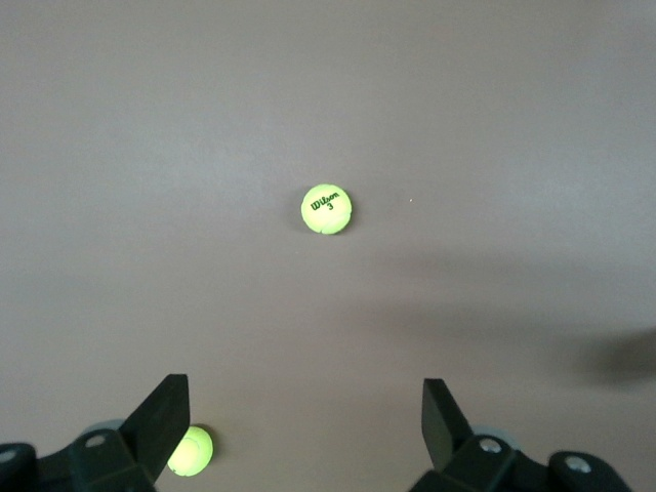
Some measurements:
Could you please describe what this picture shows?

Two yellow-green tennis balls rest on a plain grey surface, with the black fingers of a gripper visible at the bottom corners.

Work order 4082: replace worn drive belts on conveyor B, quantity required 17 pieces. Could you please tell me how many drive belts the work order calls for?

The work order calls for 17 pieces.

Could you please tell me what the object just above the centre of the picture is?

It is a tennis ball.

How far from the ball at pixel 328,209 is the spot at 183,70?

30.1 centimeters

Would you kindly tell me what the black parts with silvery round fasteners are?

The gripper's fingers

Guess how far the ball at pixel 328,209 is from the lens.

52.3 centimeters

Give me the range from the camera to the spot at 183,70.

57.4 centimeters

How far is it from the spot at 251,49 over to the spot at 464,90?

31.1 centimeters

